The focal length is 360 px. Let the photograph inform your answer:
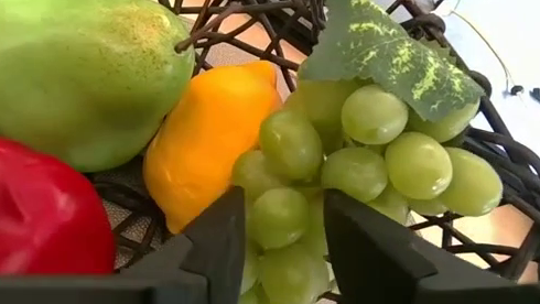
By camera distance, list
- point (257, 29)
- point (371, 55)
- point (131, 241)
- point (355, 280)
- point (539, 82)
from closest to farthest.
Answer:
point (355, 280) → point (371, 55) → point (131, 241) → point (257, 29) → point (539, 82)

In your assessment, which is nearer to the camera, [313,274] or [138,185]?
[313,274]

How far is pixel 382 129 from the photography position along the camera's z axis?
10.1 centimetres

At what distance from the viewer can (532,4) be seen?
9.196ft

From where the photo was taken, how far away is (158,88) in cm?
11.9

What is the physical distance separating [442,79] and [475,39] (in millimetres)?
2499

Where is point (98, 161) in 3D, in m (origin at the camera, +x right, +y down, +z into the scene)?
(-0.065, 0.004, 0.132)

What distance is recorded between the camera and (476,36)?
222.1 centimetres

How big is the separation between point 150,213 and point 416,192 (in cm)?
11.5

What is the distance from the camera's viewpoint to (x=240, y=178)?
0.119 m

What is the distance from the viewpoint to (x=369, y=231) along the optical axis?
7.8 cm

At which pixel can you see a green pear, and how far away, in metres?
(65, 62), 0.103 metres

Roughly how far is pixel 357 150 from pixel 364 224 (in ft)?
0.104

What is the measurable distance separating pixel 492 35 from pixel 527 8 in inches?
29.53

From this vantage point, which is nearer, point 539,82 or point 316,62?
point 316,62

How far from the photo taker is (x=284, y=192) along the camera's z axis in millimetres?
109

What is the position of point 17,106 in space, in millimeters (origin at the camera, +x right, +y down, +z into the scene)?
(-79, -14, 106)

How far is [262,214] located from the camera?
4.15 inches
